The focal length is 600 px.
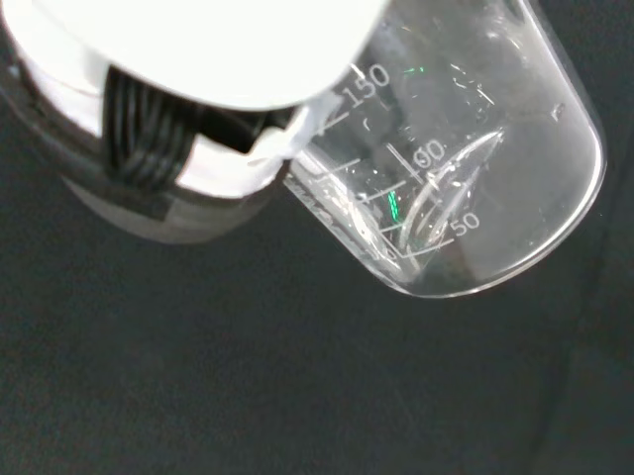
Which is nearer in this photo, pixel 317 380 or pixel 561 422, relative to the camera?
pixel 317 380

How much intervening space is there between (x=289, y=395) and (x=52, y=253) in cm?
11.2

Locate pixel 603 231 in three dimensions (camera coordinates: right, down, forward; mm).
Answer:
(152, -4, 327)

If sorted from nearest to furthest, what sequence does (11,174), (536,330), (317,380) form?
(11,174) < (317,380) < (536,330)

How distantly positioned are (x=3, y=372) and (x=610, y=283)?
29.1cm

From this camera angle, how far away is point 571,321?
315 millimetres

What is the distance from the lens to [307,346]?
265mm

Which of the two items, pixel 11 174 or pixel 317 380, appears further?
pixel 317 380

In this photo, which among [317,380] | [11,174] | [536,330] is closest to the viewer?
[11,174]

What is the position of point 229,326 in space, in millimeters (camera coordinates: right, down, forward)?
(-38, 37, 254)

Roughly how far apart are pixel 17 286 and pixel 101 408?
56mm

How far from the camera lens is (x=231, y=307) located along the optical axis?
0.255 metres

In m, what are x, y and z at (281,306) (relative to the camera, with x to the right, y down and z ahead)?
(-0.017, 0.030, 0.263)

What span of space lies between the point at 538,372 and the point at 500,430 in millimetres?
36

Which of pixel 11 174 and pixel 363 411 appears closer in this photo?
pixel 11 174

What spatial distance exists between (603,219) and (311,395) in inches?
7.33

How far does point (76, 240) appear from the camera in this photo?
0.237m

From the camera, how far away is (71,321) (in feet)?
0.768

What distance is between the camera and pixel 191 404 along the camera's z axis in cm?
24.7

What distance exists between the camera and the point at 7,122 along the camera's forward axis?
23.2 cm

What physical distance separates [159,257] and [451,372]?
0.145 m

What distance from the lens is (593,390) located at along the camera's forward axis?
31.6cm

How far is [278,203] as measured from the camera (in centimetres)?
26.6
